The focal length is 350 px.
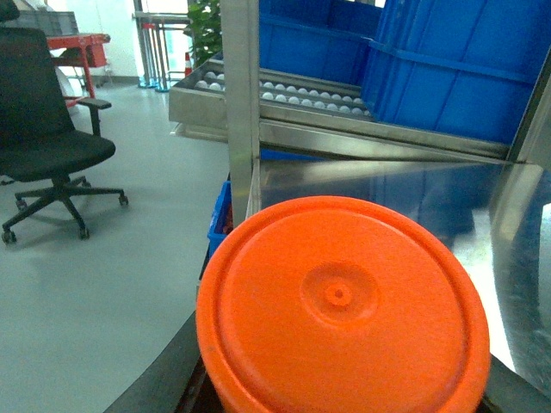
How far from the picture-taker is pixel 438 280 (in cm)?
6.5

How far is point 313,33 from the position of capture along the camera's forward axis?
110.8 cm

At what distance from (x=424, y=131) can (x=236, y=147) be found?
418 millimetres

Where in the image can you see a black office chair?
(52, 120)

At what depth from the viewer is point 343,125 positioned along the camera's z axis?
759 mm

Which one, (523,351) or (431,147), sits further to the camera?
(431,147)

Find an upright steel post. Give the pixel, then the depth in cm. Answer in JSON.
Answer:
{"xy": [242, 95], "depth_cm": 67.5}

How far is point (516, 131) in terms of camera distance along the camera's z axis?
2.463ft

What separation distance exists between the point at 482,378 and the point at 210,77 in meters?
1.109

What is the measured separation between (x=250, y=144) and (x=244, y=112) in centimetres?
7.0

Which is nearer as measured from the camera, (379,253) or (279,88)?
(379,253)

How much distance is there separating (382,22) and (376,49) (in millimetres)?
65

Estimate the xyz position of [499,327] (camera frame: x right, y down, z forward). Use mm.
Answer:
(223, 116, 350)

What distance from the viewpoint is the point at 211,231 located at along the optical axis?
996mm

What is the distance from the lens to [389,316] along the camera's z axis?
62 millimetres

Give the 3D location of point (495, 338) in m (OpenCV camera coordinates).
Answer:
(0.211, 0.123, 0.338)

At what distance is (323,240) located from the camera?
0.216 ft

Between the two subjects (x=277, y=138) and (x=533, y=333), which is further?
(x=277, y=138)

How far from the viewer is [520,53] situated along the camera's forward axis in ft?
2.355
